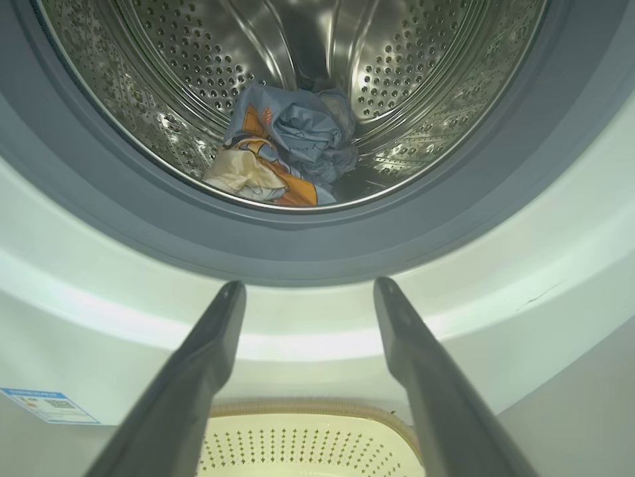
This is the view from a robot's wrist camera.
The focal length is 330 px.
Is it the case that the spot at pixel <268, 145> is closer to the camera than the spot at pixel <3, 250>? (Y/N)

N.

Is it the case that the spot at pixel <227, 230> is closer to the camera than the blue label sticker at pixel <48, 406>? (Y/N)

Y.

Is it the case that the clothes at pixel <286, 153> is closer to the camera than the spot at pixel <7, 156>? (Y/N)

N.

